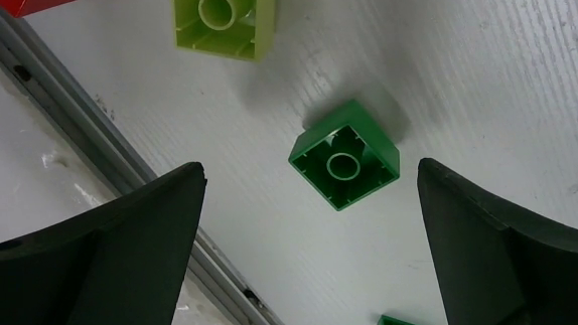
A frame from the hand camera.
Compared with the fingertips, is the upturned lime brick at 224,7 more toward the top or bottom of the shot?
The upturned lime brick at 224,7 is closer to the top edge than the fingertips.
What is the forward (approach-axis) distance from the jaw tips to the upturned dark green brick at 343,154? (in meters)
The upturned dark green brick at 343,154: 0.007 meters.
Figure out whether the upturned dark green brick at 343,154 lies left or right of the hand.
Pretty sure it's right.
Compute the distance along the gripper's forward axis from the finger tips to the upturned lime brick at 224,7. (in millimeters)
40 millimeters forward.
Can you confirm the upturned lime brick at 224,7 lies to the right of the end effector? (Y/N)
N
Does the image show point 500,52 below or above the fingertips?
Point 500,52 appears above the fingertips in the image.
